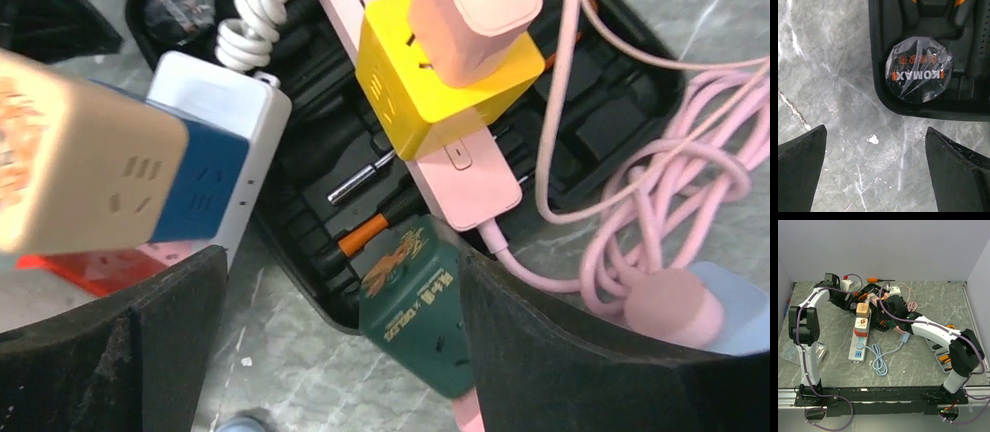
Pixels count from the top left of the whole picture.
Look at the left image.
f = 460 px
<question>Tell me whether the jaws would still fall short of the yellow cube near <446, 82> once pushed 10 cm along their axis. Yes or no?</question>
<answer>no</answer>
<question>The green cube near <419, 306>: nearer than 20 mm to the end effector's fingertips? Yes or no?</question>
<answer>no</answer>
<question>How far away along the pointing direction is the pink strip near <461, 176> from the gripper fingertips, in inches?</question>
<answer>~3.2 in</answer>
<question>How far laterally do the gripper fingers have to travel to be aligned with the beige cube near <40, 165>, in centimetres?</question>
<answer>left: 8.9 cm</answer>
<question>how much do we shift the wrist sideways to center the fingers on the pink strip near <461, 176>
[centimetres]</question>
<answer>right: 6.0 cm</answer>
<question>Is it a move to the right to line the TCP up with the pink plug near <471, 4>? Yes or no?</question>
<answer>yes</answer>
